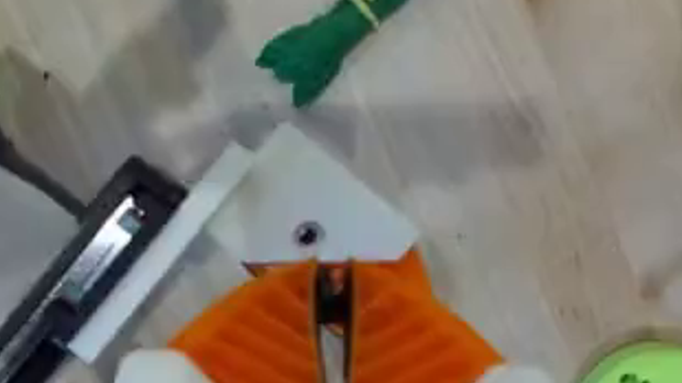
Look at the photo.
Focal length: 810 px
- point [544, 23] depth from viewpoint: 40.7 cm
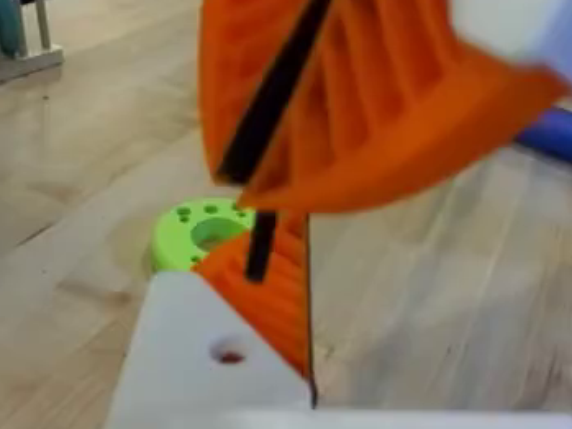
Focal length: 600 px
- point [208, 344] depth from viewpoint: 11.3 cm
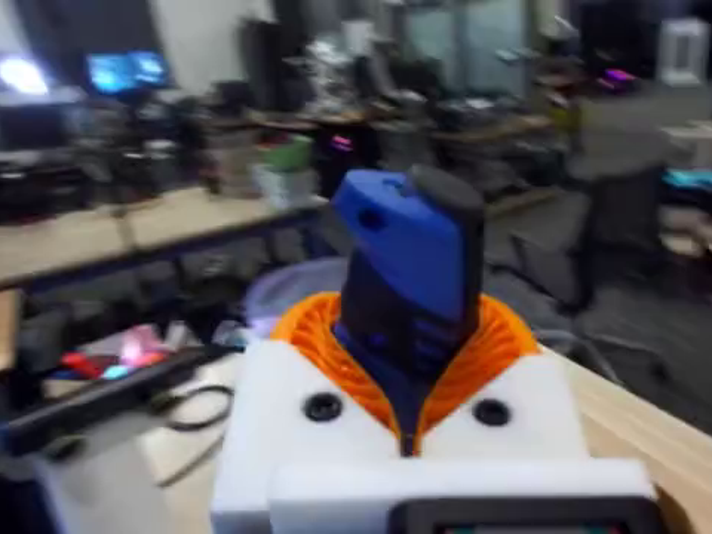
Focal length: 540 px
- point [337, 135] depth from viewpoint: 443.7 cm
